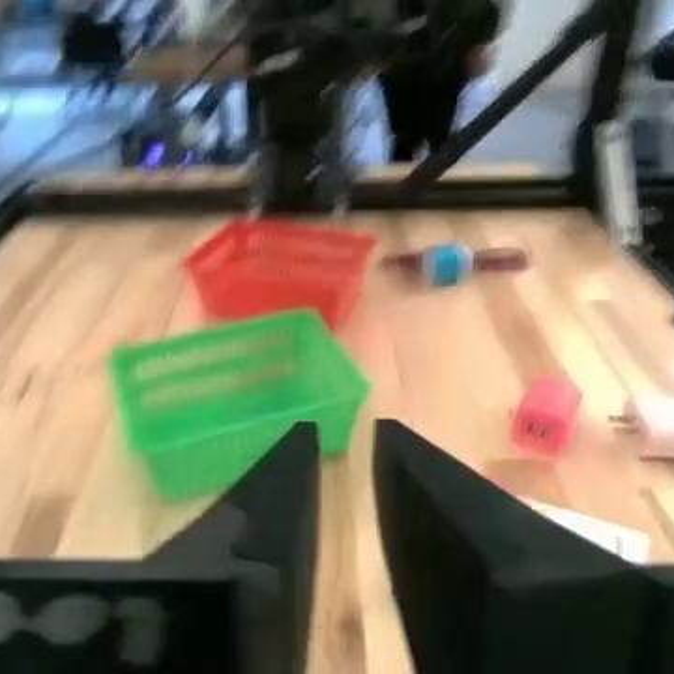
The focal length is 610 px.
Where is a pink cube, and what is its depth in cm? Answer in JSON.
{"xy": [543, 420], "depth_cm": 39.8}
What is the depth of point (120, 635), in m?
0.036
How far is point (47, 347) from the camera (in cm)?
53.4
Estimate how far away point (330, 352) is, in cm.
43.4
